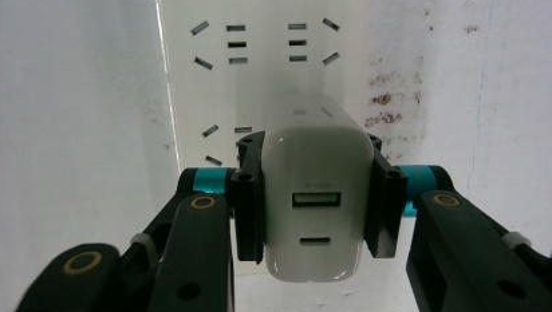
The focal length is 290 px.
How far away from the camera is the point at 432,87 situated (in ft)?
0.532

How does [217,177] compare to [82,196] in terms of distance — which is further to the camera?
[82,196]

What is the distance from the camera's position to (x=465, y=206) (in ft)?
0.231

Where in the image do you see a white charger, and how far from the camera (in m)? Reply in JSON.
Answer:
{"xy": [314, 217], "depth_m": 0.088}

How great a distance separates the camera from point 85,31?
0.448 feet

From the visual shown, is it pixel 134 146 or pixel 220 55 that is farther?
pixel 134 146

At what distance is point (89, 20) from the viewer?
0.444ft

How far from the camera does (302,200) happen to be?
0.087m

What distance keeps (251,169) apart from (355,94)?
0.070 meters

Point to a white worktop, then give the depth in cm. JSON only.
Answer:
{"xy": [77, 117], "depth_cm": 14.7}

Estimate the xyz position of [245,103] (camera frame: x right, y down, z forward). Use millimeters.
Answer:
(-13, -23, 127)

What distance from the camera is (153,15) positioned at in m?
0.137

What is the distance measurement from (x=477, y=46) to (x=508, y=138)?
0.061 metres

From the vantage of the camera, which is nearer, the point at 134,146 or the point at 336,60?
the point at 336,60

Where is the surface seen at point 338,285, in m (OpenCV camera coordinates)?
(0.041, 0.086, 0.192)

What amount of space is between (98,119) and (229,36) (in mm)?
84

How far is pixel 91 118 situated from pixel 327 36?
4.82 inches

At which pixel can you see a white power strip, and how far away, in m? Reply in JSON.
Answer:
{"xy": [263, 76], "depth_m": 0.124}

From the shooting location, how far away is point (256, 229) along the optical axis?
0.084m

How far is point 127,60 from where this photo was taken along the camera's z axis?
0.142 meters
